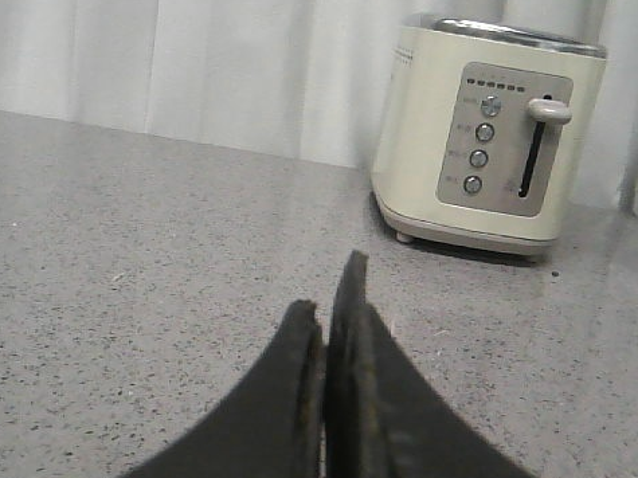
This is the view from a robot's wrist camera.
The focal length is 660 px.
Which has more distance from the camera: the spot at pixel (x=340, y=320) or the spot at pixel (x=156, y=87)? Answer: the spot at pixel (x=156, y=87)
